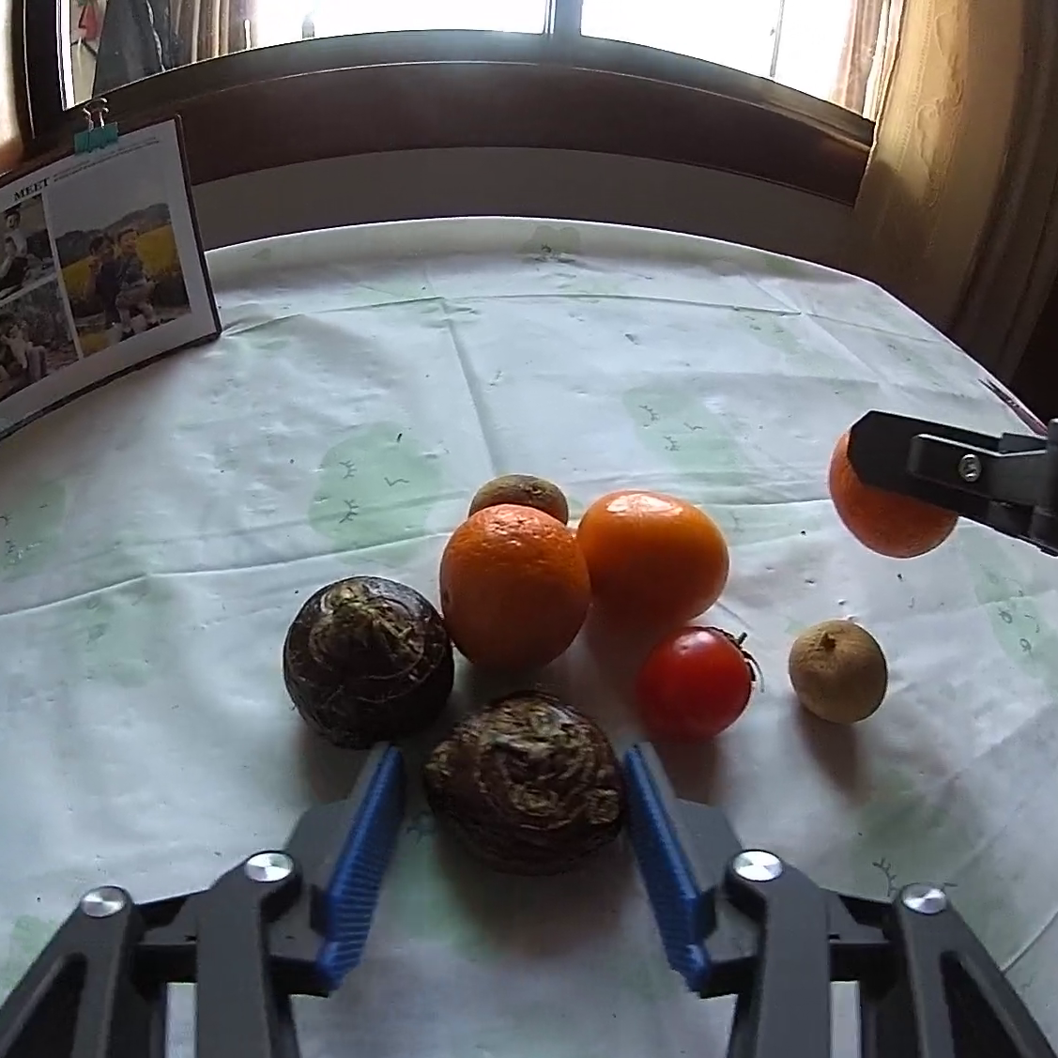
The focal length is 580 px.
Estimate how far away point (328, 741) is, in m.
0.13
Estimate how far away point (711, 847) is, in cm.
8.4
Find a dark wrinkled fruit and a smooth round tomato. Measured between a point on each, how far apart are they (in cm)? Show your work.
Dark wrinkled fruit: at (365, 648), depth ≈ 12.3 cm
Smooth round tomato: at (694, 686), depth ≈ 12.6 cm
Gap in the image plane ≈ 7.4 cm
Depth gap = 12.6 - 12.3 = 0.3 cm
Total distance = √(gap in the image plane² + depth gap²) = √(7.4² + 0.3²) = 7.4 cm
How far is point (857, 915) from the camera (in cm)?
6.9
